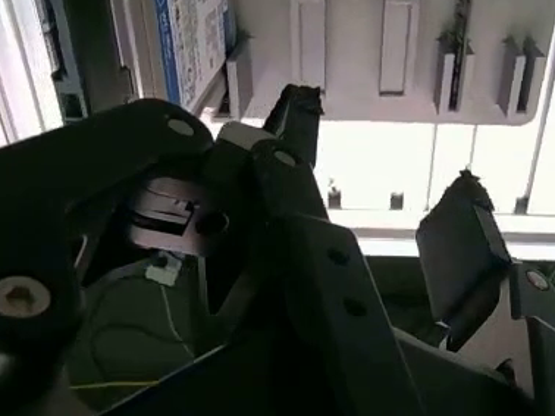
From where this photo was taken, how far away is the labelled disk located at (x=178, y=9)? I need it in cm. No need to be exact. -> 21 centimetres
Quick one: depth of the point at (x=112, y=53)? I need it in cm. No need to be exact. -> 17 centimetres
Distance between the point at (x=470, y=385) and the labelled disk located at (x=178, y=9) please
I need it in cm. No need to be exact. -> 17 centimetres
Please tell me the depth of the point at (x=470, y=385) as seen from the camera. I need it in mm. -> 84 millimetres
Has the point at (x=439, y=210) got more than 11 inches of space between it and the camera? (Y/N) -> N
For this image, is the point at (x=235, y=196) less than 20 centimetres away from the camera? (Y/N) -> Y
